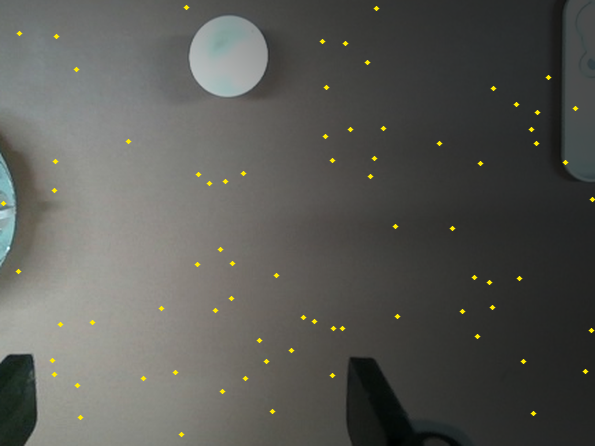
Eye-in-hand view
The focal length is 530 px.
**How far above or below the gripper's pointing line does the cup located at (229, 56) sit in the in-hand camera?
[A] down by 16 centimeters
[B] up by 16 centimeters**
B

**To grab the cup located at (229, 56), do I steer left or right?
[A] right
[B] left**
A

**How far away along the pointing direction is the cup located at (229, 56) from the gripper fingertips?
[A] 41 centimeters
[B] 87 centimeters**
A

